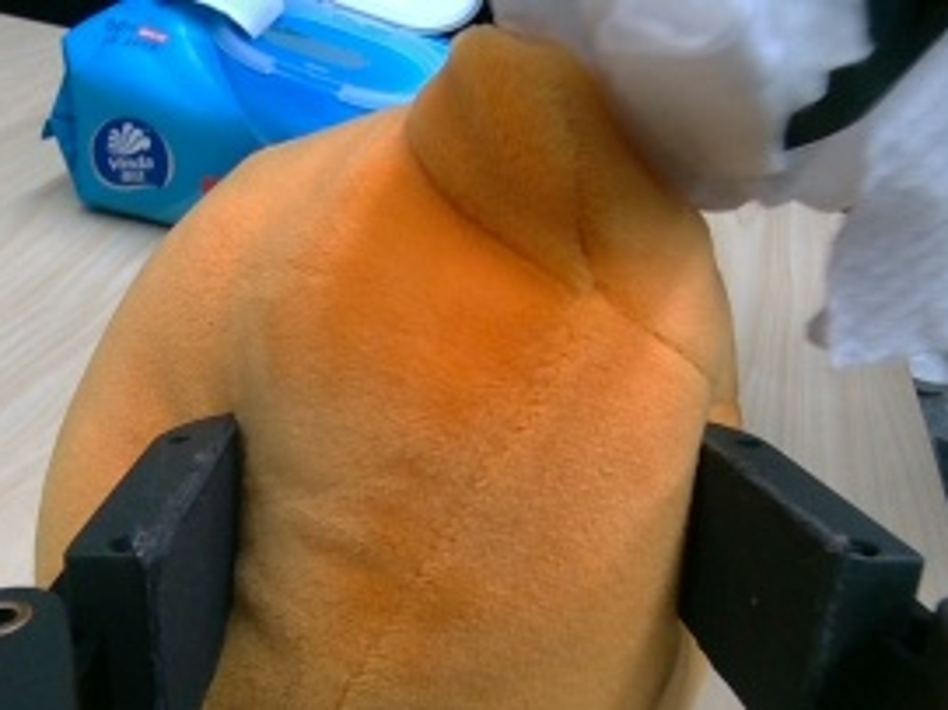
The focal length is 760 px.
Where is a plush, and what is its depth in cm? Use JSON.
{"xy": [432, 292], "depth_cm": 8.1}
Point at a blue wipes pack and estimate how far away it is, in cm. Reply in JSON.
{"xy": [187, 92], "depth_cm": 27.7}
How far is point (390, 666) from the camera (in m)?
0.078
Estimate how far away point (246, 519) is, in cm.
8.9
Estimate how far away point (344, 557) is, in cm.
8.1
